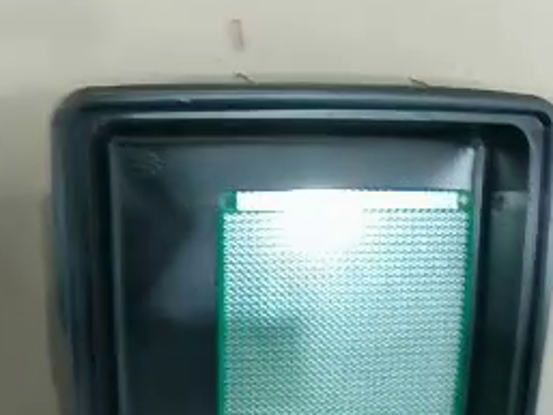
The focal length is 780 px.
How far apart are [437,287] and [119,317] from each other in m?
0.099

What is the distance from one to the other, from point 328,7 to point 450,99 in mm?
47

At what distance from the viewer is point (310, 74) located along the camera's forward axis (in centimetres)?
22.7

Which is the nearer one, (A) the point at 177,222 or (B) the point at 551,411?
(A) the point at 177,222

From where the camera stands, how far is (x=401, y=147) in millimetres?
234

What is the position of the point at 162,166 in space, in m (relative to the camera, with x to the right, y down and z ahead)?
(-0.032, -0.012, 0.222)

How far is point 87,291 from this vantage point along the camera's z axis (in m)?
0.204

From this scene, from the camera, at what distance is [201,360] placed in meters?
0.230

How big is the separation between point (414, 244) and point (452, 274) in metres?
0.017

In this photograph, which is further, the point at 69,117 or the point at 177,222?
the point at 177,222

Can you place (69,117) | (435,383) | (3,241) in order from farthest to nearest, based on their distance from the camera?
1. (435,383)
2. (3,241)
3. (69,117)

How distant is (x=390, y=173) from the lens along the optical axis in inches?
9.21

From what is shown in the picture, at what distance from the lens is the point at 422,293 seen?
0.788 feet

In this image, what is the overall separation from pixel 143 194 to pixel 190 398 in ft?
0.210

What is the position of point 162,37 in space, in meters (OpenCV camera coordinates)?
(-0.031, -0.049, 0.218)

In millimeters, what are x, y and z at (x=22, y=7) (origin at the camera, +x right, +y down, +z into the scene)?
(-70, -59, 210)

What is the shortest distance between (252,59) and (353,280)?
73mm

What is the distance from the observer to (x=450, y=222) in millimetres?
239

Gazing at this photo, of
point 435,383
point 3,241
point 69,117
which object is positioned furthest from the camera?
point 435,383

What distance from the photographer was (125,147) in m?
0.219

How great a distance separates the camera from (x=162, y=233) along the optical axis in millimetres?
224

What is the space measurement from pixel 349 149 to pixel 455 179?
0.035 meters

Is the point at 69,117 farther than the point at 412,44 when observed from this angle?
No
